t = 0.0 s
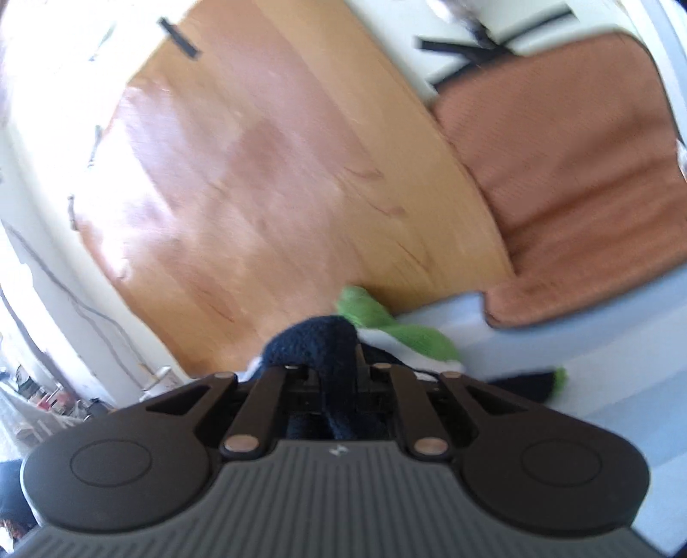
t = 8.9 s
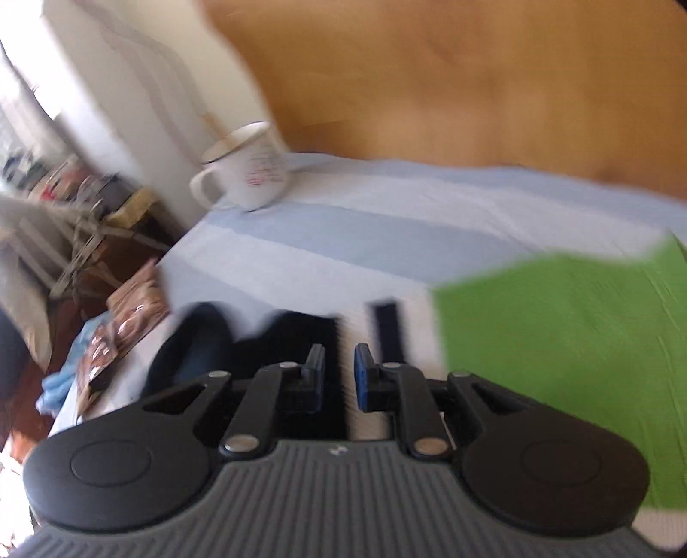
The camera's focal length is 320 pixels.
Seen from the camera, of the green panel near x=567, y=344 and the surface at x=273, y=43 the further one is the surface at x=273, y=43.
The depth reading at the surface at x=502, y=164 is 28 centimetres.
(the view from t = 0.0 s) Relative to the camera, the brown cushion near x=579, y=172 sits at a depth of 26 centimetres.
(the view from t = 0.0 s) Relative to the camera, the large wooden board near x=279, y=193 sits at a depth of 45 centimetres.
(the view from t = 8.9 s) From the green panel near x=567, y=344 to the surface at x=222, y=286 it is 33 centimetres.
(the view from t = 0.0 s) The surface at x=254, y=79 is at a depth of 38 centimetres.
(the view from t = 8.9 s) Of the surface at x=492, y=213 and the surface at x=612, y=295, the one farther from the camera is the surface at x=492, y=213.
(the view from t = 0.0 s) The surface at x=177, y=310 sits 65 centimetres from the camera.
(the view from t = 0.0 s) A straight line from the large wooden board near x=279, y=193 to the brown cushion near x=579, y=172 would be 40 centimetres long.
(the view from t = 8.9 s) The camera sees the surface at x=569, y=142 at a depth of 21 centimetres.
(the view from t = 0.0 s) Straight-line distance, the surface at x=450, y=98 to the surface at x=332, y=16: 18 centimetres.
